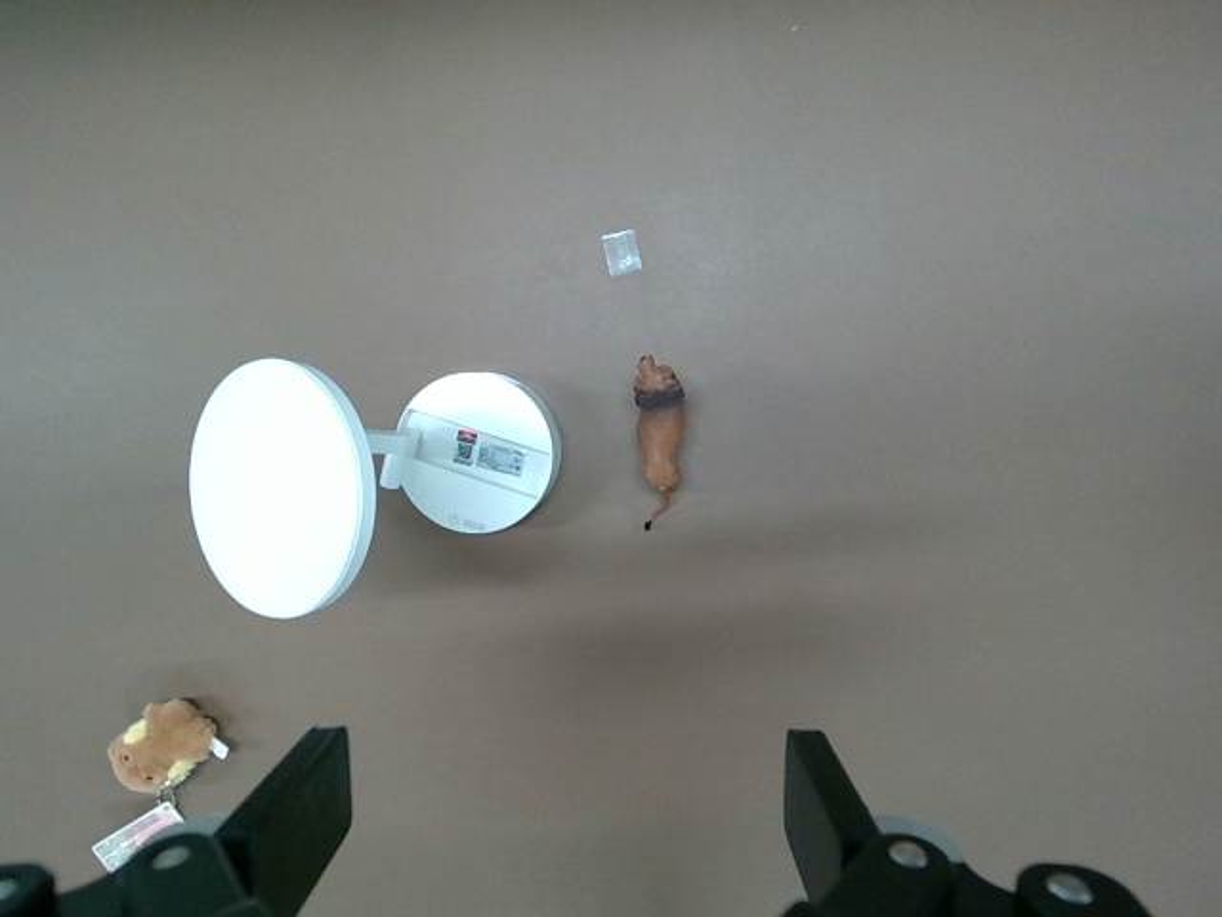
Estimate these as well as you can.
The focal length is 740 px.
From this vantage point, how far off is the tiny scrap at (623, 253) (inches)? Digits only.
21.3
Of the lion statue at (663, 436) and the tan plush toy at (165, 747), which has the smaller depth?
lion statue
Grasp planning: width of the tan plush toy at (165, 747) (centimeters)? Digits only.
5.8
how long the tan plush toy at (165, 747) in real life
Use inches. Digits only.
3.2
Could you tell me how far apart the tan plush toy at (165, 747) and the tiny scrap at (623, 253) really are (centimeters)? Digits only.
52.9
